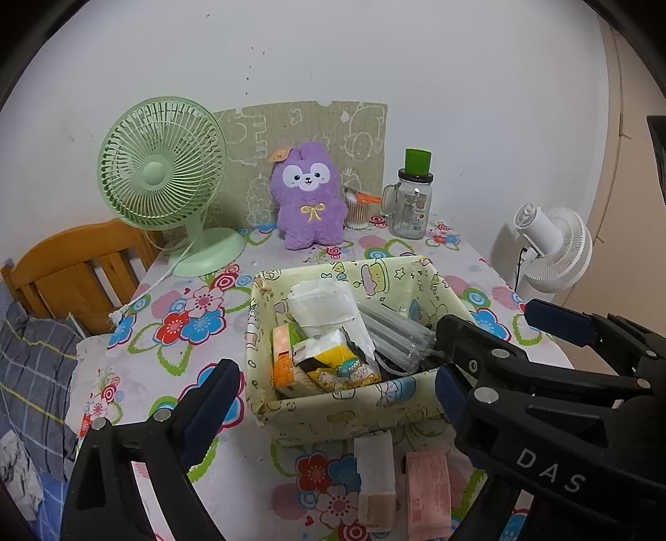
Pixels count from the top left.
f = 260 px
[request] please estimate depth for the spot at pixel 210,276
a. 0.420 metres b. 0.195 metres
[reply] a
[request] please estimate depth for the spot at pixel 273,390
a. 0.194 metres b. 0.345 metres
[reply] a
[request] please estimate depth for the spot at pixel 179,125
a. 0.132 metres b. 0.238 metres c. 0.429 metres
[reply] b
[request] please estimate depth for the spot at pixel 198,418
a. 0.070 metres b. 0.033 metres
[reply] a
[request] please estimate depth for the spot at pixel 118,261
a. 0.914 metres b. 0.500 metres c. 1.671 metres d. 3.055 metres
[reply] b
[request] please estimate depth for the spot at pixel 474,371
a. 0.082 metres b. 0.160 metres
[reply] a
